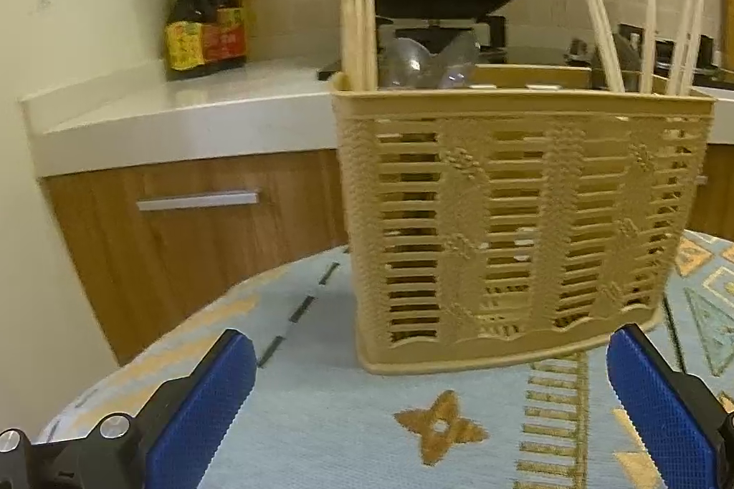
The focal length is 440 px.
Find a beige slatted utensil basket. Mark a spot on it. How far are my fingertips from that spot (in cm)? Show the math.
Where the fingertips would meet: pixel (432, 325), depth: about 13.1 cm
Beige slatted utensil basket: pixel (514, 223), depth: about 19.4 cm
Forward = object depth - fingertip depth = 19.4 - 13.1 = 6.3 cm
Right of the fingertips: about 3.6 cm
Down from the fingertips: about -3.0 cm
Total distance = sqrt(forward^2 + right^2 + down^2) = sqrt(6.3^2 + 3.6^2 + (-3.0)^2) = 7.9 cm
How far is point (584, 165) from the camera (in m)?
0.186
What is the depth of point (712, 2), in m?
0.901
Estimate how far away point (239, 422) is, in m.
0.187
